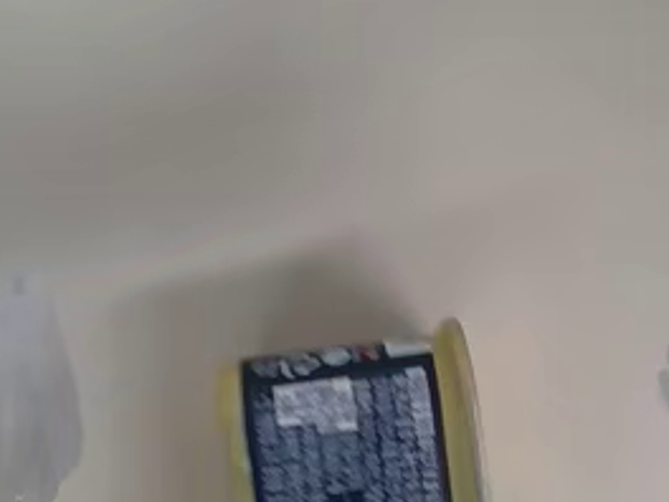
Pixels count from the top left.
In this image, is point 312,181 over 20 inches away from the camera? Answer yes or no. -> no
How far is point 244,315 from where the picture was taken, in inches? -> 9.7 inches.
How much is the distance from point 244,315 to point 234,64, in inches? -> 2.5 inches
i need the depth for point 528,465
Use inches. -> Maybe 9.6 inches.
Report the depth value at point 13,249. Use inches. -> I'd estimate 9.6 inches.
